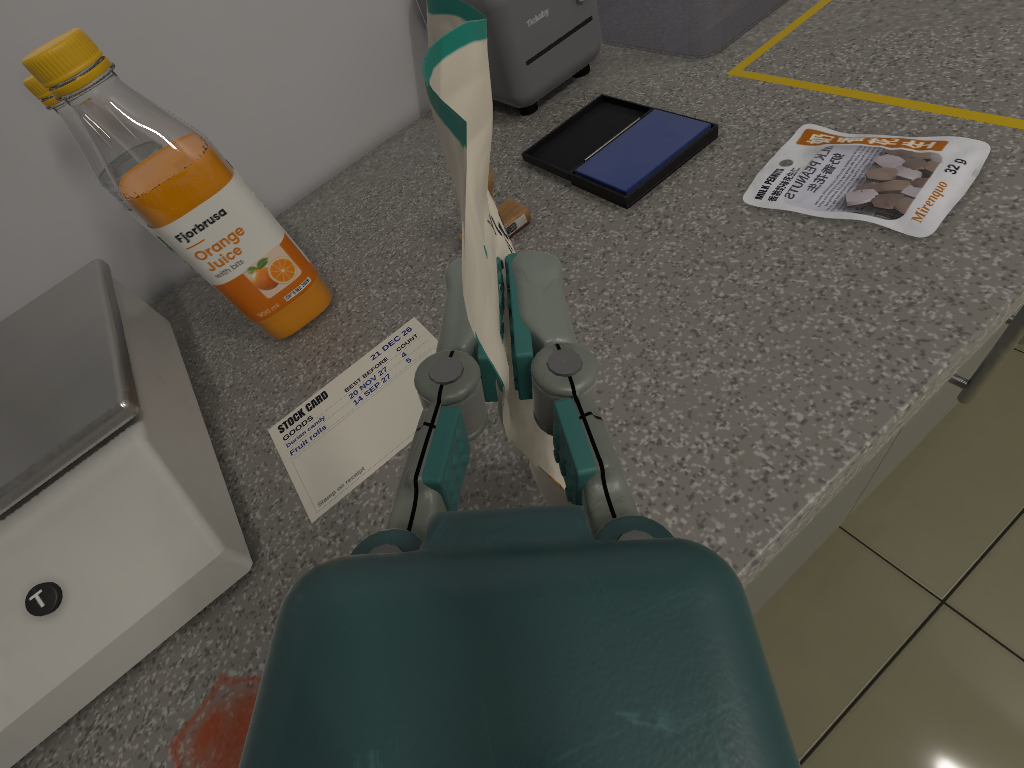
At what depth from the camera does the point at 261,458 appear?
38.4cm

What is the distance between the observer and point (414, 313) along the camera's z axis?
0.43m

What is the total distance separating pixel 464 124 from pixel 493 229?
0.06 meters

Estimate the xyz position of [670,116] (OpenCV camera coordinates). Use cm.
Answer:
(14.3, -24.1, 45.0)

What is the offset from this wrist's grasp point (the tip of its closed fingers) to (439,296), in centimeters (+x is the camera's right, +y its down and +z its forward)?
(-6.1, -5.7, 31.0)

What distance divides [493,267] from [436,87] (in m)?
0.04

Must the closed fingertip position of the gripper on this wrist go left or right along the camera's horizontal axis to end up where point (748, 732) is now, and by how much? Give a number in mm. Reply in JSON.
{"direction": "right", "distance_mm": 24}

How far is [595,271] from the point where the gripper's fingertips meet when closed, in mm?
286

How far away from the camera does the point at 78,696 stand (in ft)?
0.95

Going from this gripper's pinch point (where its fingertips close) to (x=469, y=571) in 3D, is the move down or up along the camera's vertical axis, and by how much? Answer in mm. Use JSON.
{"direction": "down", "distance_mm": 40}

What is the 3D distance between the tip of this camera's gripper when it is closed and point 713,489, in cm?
19.9

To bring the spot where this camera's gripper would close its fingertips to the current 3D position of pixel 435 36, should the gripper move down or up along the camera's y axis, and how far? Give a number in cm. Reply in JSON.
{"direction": "up", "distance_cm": 6.6}

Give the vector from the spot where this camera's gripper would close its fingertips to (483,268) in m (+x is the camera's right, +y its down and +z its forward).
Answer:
(-0.003, -0.002, -0.033)

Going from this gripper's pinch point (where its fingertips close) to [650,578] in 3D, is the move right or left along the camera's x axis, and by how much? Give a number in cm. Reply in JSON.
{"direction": "right", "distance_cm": 1.7}

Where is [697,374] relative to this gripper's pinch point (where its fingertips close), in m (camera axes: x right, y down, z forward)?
(0.117, 0.012, 0.191)

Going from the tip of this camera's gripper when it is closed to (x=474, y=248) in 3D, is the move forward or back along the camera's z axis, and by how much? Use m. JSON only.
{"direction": "back", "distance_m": 0.040}

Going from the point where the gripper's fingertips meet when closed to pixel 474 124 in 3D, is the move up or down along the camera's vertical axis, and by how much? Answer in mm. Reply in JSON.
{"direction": "up", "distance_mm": 28}

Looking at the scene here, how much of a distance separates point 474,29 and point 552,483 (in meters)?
0.09

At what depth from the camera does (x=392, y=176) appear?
577 mm

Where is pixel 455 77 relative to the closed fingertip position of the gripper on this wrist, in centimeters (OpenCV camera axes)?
(-0.8, -3.1, -3.9)
